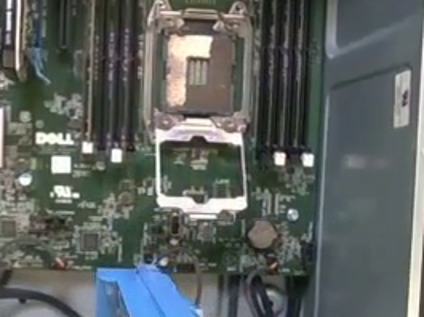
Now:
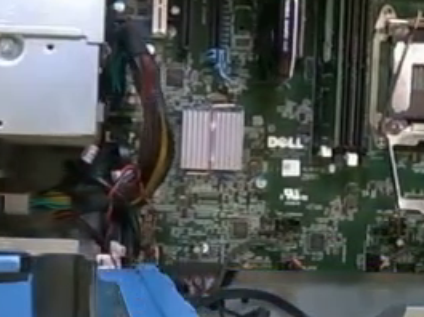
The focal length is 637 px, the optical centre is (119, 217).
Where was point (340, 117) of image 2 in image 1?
[111, 112]
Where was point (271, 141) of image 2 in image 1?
[39, 137]
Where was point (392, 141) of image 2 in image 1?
[162, 137]
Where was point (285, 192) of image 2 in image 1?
[56, 190]
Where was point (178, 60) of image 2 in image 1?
out of view
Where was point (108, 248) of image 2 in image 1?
out of view
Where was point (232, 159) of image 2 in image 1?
out of view
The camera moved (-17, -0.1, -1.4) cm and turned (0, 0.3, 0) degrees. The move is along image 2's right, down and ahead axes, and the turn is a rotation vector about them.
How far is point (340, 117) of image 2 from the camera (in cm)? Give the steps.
Same point in image 1: (111, 112)
Lens distortion: small
Without the rotation = (111, 112) rotated by (0, -0.3, 0) degrees = (108, 112)
Disparity in x = 108 - 340 = -232 px
Pixels from centre = 108 - 119 = -11 px
Depth = (focal length * move right - pixels from centre * move ahead) / disparity = (637 * (-17) - (-11) * (-1.4)) / (-232) = (-10829 - 15.4) / (-232) = -10844.4 / (-232) = 46.7 cm
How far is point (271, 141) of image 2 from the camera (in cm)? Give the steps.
Same point in image 1: (39, 137)
Lens distortion: small
Without the rotation = (39, 137) rotated by (0, -0.3, 0) degrees = (36, 137)
Disparity in x = 36 - 271 = -235 px
Pixels from centre = 36 - 119 = -83 px
Depth = (focal length * move right - pixels from centre * move ahead) / disparity = (637 * (-17) - (-83) * (-1.4)) / (-235) = (-10829 - 116.2) / (-235) = -10945.2 / (-235) = 46.6 cm
